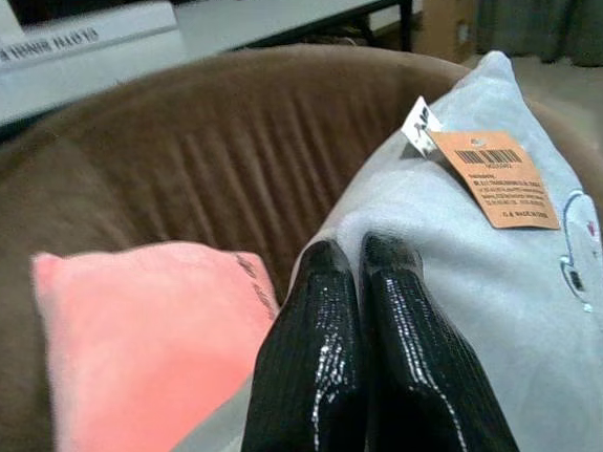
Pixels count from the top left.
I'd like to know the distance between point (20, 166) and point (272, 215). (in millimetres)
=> ~324 millimetres.
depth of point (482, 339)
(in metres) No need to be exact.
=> ~0.11 metres.
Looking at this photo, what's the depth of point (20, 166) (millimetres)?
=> ~527 millimetres.
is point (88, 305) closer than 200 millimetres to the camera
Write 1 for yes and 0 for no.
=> 0
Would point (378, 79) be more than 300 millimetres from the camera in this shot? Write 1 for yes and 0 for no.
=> 1
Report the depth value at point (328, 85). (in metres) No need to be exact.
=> ~0.64 metres.
